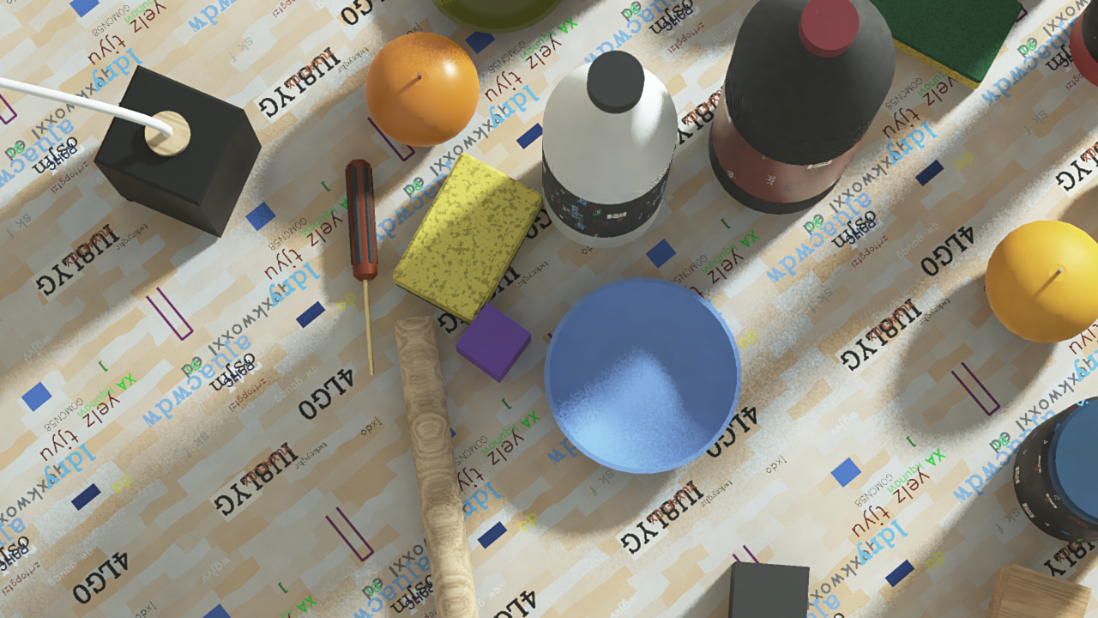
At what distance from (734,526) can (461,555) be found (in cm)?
17.0

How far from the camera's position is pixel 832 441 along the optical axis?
1.69m

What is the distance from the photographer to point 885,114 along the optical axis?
67.84 inches

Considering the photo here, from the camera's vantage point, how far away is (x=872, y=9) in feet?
4.87

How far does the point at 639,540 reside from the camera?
1.68 meters

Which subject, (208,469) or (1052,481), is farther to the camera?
(208,469)

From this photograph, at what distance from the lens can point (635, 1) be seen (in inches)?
68.23

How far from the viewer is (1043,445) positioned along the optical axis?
1594 millimetres

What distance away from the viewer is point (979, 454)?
169.2 centimetres

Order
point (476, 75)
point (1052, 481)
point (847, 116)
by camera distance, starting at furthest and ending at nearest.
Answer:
point (476, 75), point (1052, 481), point (847, 116)

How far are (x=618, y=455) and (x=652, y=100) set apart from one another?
10.61 inches

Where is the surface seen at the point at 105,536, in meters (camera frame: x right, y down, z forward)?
(-0.273, 0.140, 1.682)

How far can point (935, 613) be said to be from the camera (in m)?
1.68

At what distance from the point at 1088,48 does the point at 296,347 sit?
1.716ft

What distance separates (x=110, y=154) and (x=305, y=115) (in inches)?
6.32

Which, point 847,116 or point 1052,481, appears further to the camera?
point 1052,481

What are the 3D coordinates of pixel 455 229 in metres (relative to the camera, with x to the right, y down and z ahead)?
(-0.058, -0.049, 1.680)
